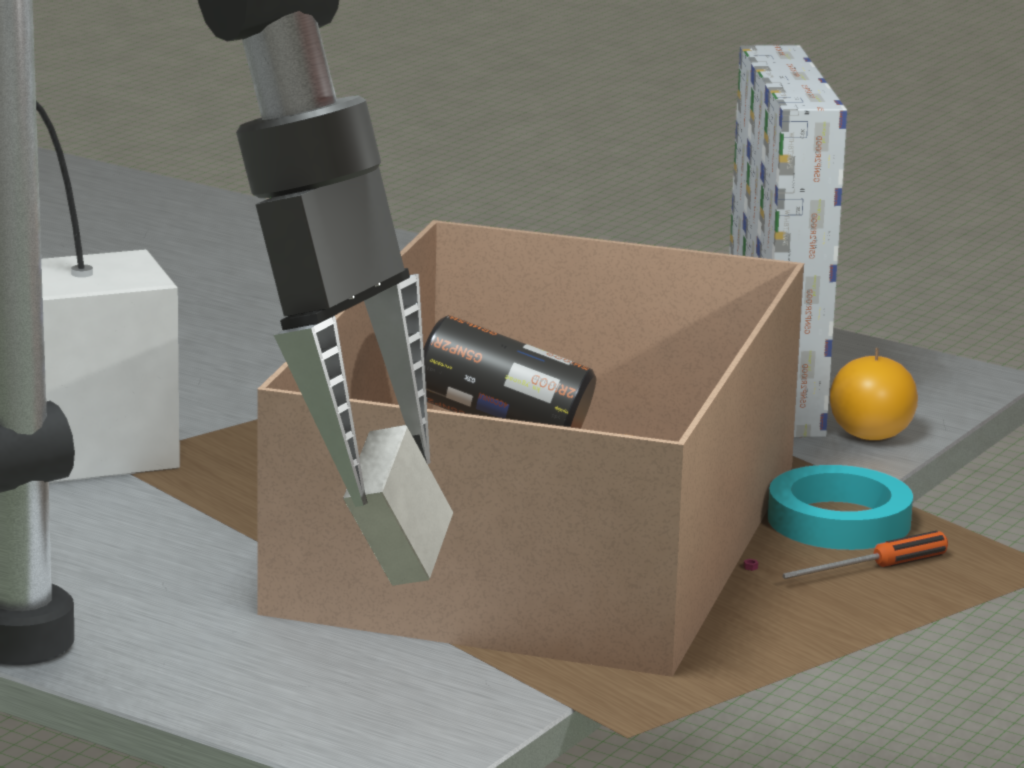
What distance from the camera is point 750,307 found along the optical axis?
2.570 metres

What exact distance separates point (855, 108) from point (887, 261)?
0.899 meters

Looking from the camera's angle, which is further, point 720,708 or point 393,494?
point 720,708

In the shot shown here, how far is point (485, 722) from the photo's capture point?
85.76 inches

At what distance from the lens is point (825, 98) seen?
2.602 metres

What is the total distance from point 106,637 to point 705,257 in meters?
0.582

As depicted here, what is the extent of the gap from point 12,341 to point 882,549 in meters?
0.667

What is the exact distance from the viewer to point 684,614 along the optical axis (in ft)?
7.427

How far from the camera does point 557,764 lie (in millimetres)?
3677

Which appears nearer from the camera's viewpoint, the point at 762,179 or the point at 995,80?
the point at 762,179

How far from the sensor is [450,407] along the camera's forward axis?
242.6 cm

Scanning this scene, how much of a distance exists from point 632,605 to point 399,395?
433 millimetres

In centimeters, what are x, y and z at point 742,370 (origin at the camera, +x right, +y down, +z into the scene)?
(16.4, -1.0, 235.8)

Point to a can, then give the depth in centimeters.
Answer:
[503, 377], 240.2 centimeters

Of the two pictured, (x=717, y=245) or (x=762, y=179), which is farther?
(x=717, y=245)

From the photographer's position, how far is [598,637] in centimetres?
225.5

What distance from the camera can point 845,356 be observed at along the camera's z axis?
2.851m

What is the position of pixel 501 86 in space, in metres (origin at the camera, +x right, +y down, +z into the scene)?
(-0.020, -0.564, 6.274)
